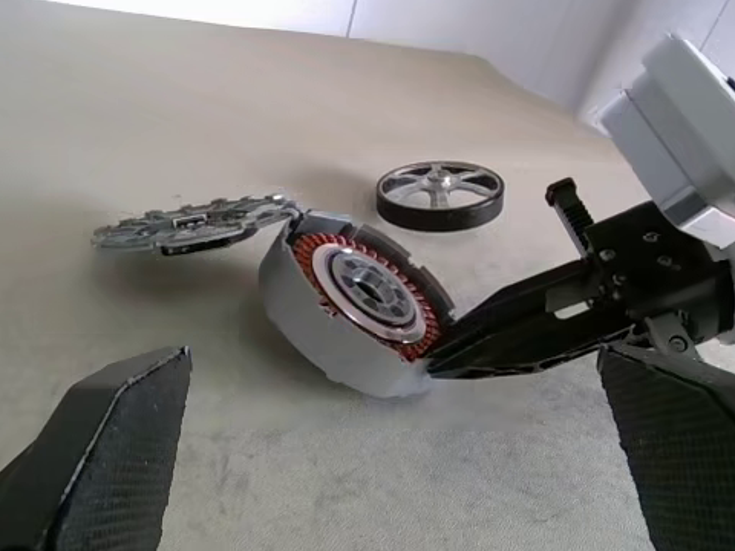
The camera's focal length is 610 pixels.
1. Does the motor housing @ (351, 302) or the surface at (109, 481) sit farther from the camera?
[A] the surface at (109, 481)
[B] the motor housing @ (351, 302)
[B]
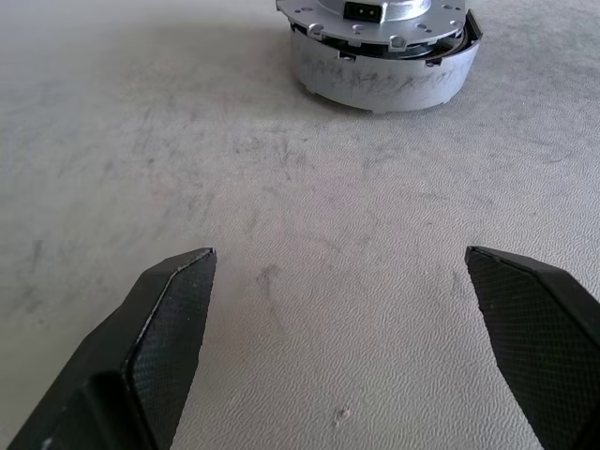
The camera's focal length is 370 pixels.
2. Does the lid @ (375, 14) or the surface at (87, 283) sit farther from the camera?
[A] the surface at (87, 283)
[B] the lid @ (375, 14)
[B]
